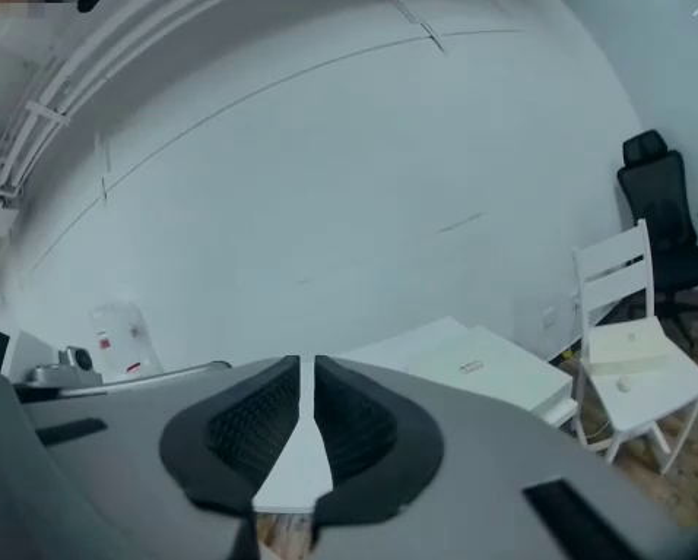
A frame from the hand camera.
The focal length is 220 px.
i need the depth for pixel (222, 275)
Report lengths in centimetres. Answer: Approximately 99.2 cm
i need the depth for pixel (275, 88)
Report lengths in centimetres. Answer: Approximately 83.2 cm
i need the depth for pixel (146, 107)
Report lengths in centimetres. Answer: Approximately 79.9 cm
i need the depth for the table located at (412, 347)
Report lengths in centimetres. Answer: Approximately 79.1 cm
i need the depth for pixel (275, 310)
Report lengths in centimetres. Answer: Approximately 102.3 cm
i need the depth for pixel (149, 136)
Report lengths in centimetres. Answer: Approximately 84.1 cm
